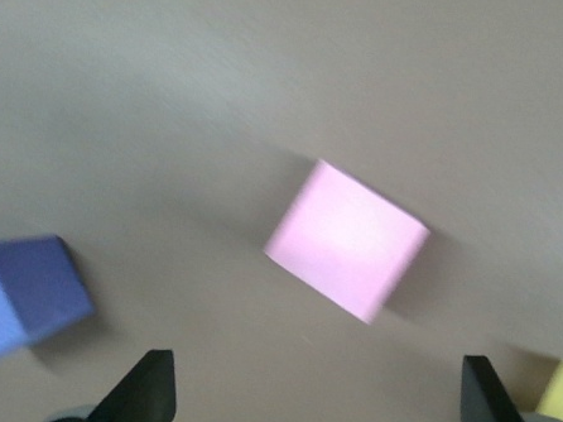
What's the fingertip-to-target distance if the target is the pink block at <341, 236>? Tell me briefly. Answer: 100 millimetres from the fingertips.
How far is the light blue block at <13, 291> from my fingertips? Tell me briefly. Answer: 217 millimetres from the fingertips.
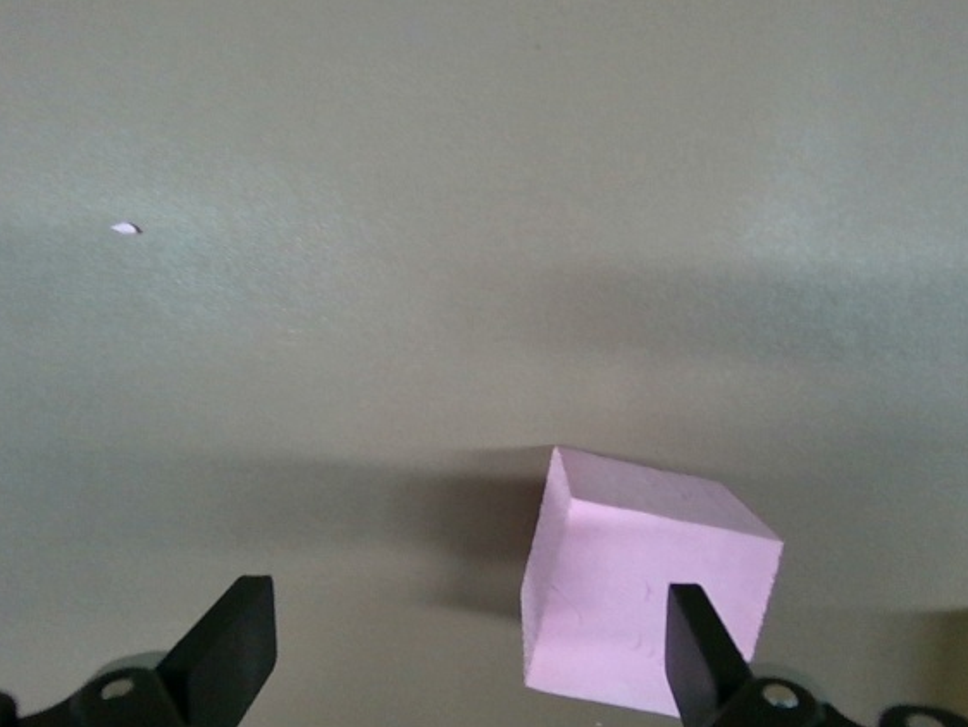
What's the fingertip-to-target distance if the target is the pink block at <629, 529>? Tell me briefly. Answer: 52 millimetres from the fingertips.
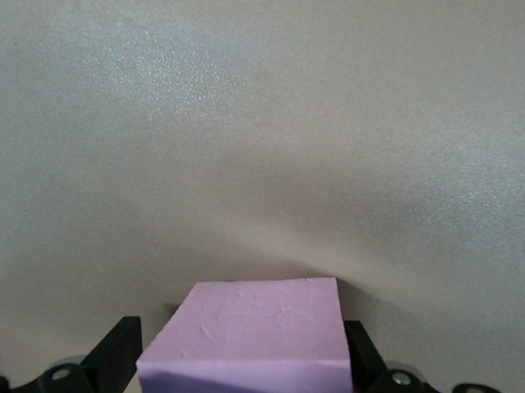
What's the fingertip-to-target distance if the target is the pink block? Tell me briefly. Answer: 60 millimetres from the fingertips.
